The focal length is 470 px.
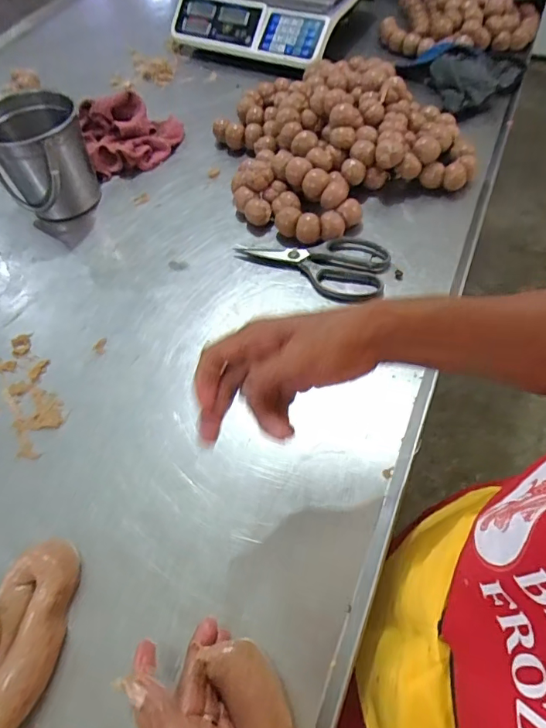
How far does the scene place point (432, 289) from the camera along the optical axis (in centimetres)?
58.9

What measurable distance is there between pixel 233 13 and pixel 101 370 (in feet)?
2.318

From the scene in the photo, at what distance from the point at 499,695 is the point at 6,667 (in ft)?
1.171

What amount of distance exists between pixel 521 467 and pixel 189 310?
1.032 meters

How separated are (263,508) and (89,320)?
322 millimetres

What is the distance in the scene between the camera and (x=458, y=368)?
13.74 inches

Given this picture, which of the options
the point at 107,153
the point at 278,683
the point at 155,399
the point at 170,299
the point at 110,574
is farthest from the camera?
the point at 107,153

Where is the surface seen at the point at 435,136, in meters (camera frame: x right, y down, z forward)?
(0.227, -0.317, 0.637)

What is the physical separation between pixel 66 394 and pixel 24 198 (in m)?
0.320

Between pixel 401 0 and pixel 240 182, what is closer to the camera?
pixel 240 182

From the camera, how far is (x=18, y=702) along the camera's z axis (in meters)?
0.363

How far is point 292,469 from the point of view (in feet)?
1.553

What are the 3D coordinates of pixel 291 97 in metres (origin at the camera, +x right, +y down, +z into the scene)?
(0.029, -0.413, 0.713)

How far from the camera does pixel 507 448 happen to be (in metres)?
1.221

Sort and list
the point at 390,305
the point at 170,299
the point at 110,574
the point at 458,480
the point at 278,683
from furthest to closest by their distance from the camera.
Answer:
the point at 458,480, the point at 170,299, the point at 110,574, the point at 278,683, the point at 390,305

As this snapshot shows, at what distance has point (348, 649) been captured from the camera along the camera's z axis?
1.259 feet

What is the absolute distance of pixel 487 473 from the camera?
121.8cm

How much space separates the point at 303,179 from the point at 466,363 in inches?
15.90

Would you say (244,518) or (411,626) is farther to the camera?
(244,518)

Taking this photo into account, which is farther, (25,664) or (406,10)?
(406,10)

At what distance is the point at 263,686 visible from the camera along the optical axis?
357 mm

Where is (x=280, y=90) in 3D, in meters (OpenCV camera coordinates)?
(0.013, -0.466, 0.787)

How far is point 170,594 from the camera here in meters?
0.419
